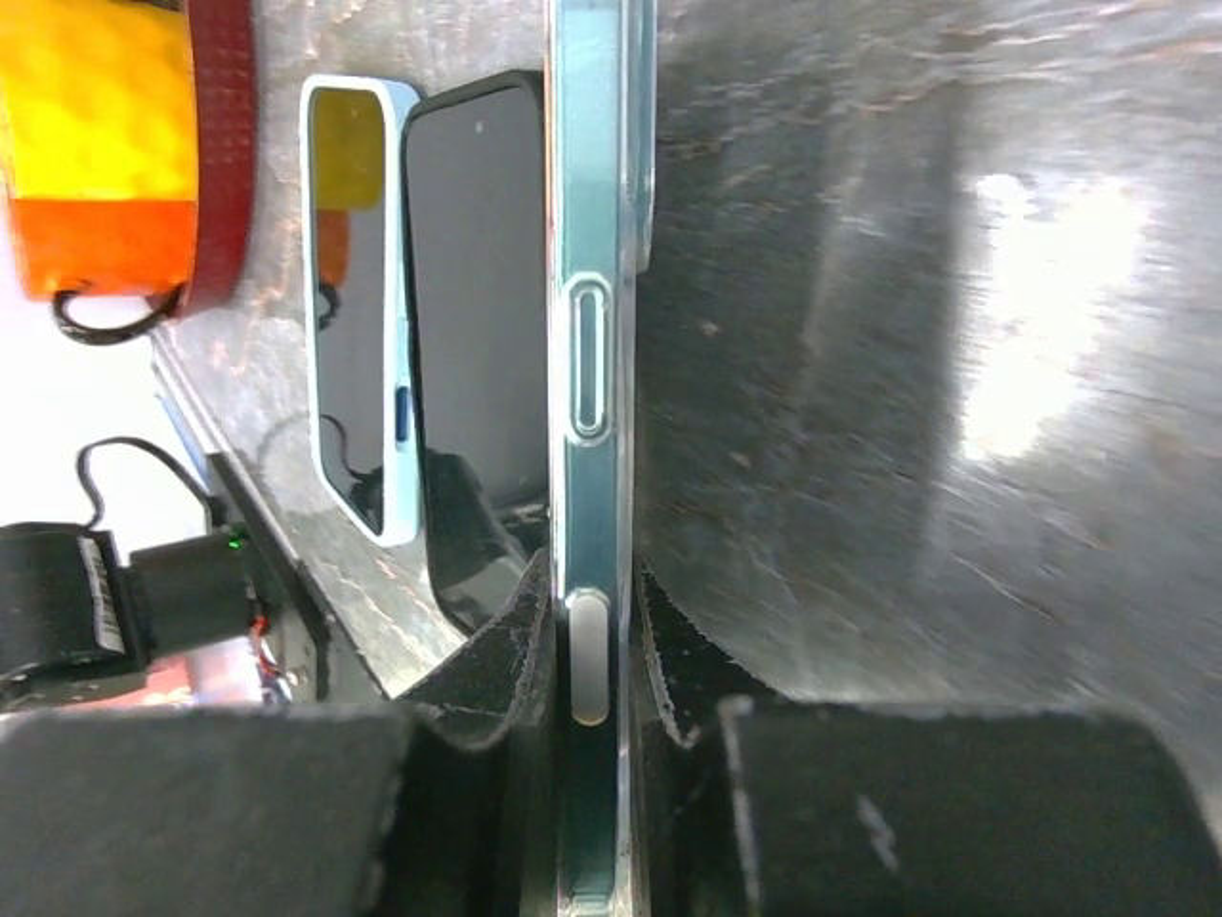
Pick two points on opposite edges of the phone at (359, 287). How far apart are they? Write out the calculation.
Physical size ≈ 15.1 cm
Edges: (358, 79), (361, 529)
Size in the image = √((361 - 358)² + (529 - 79)²) = 450 px
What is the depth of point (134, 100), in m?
0.319
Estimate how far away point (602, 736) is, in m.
0.098
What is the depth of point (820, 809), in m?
0.031
